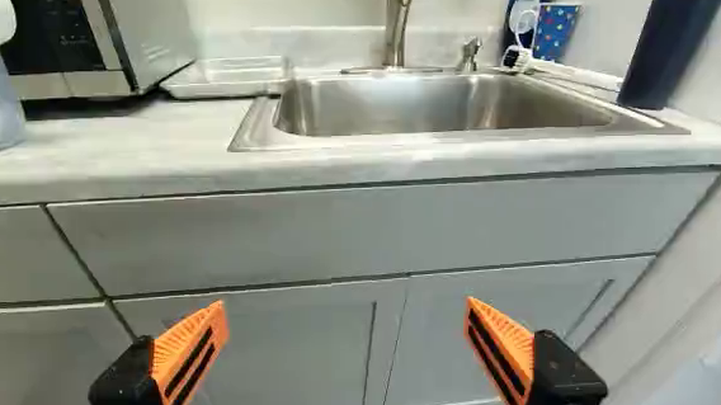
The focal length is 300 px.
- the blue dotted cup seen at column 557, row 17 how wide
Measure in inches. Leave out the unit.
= 3.0
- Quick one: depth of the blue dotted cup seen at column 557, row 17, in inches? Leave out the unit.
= 26.2
